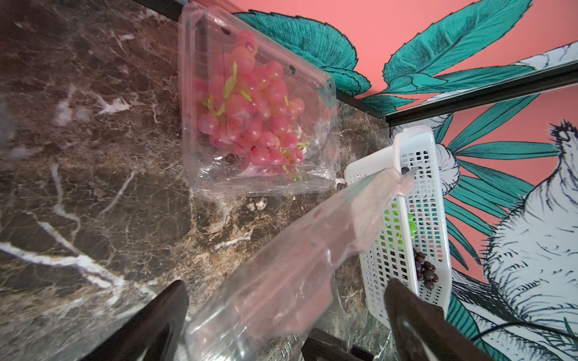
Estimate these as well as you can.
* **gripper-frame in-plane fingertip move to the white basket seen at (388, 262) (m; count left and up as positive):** [-0.17, -0.18]
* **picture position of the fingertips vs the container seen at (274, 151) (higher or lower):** lower
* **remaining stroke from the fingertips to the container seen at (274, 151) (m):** 0.13
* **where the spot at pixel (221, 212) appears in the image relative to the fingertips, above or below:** above
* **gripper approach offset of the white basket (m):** 0.17
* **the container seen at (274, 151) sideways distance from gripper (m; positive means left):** 0.01
